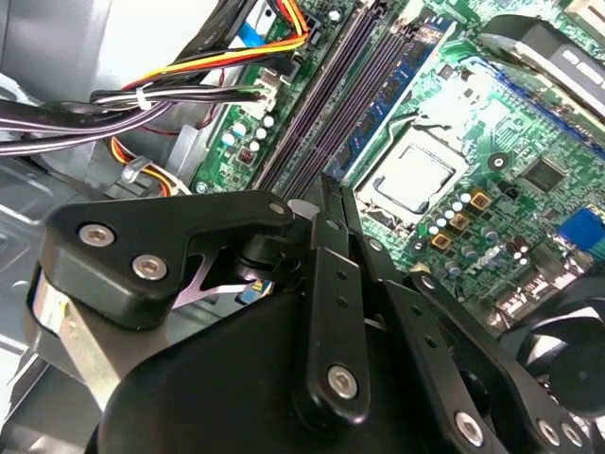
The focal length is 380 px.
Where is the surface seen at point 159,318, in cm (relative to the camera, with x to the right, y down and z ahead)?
(-2.8, 1.9, 7.5)

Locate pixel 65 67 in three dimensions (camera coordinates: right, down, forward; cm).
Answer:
(-14.9, -9.9, 23.4)

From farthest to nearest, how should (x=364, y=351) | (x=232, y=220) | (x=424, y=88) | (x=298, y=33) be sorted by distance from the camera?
1. (x=424, y=88)
2. (x=298, y=33)
3. (x=232, y=220)
4. (x=364, y=351)

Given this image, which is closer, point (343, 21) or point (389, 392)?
point (389, 392)

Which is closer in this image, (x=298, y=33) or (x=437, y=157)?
(x=298, y=33)

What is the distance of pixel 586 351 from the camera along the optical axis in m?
0.184

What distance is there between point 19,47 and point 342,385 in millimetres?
282

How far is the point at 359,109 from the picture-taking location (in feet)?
0.704

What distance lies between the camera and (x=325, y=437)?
0.203 ft

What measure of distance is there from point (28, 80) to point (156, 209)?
225mm

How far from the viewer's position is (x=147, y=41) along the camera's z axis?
223 millimetres

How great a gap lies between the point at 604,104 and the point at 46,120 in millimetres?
219

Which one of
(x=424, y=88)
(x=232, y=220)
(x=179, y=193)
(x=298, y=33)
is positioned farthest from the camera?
(x=179, y=193)

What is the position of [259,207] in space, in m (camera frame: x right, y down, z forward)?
(-0.013, -0.005, 0.113)

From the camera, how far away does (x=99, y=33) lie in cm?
22.3

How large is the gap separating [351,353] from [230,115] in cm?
18.6

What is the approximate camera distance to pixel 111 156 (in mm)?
225

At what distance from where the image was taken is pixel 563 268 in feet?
0.755

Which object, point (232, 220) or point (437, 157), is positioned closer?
point (232, 220)

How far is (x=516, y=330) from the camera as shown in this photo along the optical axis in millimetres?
228

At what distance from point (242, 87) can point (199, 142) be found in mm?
72

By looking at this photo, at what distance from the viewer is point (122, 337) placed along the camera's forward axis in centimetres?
7.1

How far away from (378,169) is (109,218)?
0.584 ft
